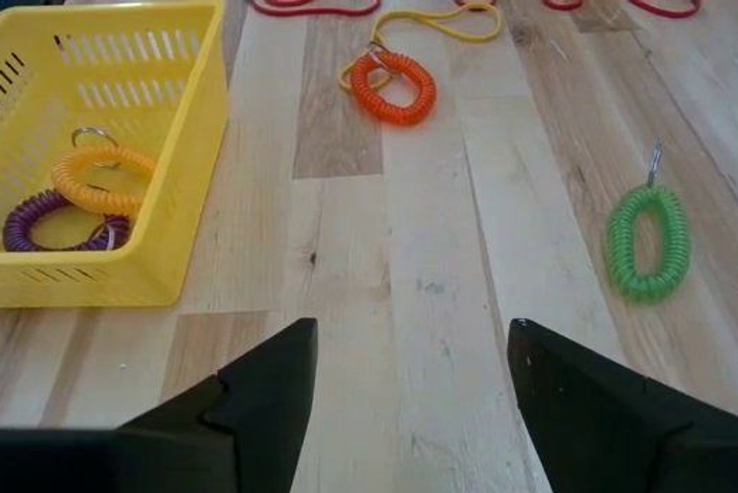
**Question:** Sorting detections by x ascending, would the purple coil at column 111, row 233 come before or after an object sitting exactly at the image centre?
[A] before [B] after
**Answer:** A

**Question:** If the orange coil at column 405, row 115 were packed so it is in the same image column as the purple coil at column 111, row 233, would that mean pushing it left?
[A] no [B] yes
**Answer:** B

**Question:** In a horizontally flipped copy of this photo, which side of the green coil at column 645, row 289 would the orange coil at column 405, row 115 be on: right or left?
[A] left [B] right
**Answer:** B

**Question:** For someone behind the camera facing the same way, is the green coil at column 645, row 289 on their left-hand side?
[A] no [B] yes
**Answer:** A

